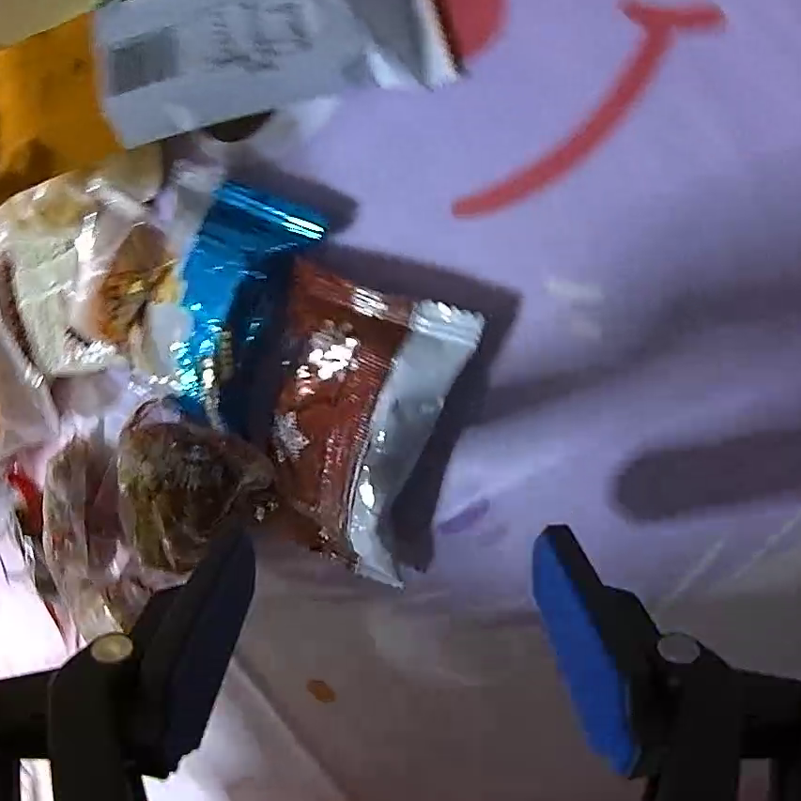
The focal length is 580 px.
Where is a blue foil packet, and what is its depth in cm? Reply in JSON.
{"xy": [252, 232], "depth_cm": 14.5}
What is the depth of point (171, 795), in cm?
29.0
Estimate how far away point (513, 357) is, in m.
0.137
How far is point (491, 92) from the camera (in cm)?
12.4
